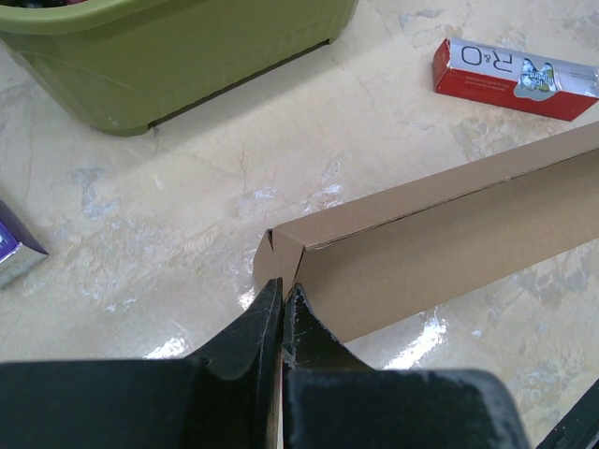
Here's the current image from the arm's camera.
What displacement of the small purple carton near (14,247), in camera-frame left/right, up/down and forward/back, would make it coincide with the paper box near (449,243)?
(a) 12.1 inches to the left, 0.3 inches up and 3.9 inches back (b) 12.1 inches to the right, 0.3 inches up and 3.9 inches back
b
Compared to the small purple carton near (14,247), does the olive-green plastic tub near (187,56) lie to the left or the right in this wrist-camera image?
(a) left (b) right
b
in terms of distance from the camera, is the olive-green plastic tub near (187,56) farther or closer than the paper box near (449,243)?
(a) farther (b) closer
a
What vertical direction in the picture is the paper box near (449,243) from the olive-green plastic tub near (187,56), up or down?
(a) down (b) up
a
